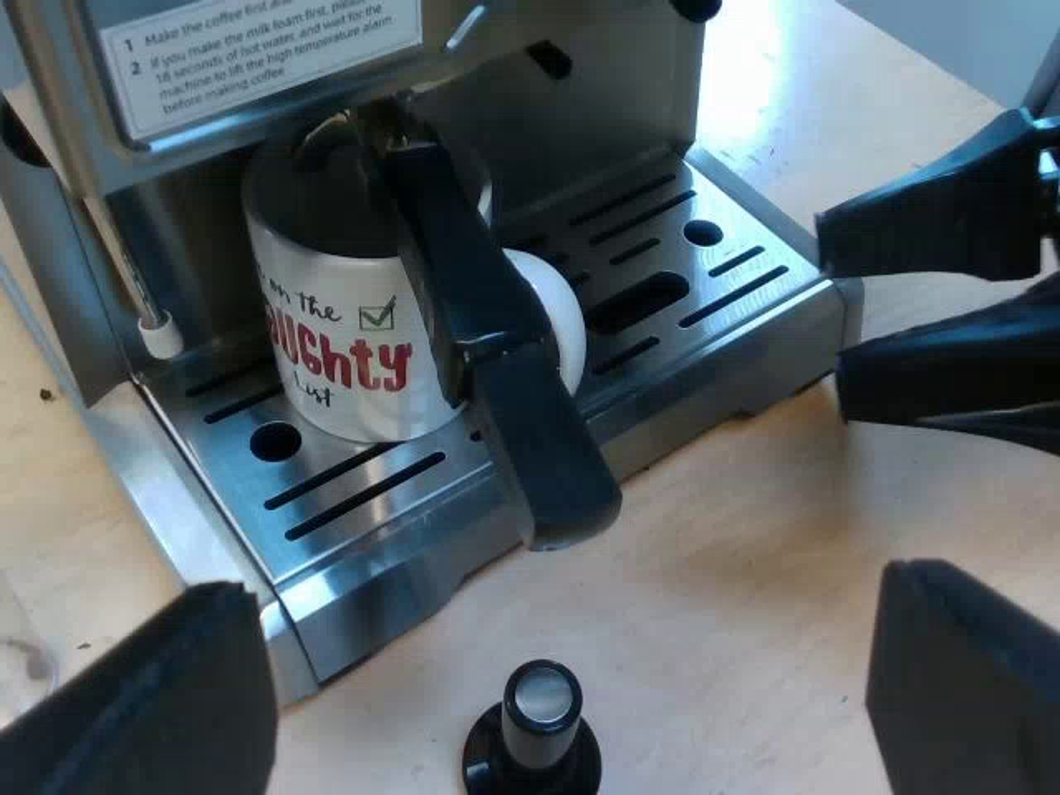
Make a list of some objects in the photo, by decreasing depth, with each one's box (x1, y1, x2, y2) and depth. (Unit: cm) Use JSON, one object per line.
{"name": "white mug", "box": [243, 146, 586, 442], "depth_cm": 33.1}
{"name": "black portafilter", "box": [818, 111, 1060, 454], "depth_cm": 32.3}
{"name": "black coffee tamper", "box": [462, 661, 601, 795], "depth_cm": 30.8}
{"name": "black portafilter", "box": [363, 101, 621, 550], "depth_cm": 22.6}
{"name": "silver espresso machine", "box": [0, 0, 861, 702], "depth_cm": 19.8}

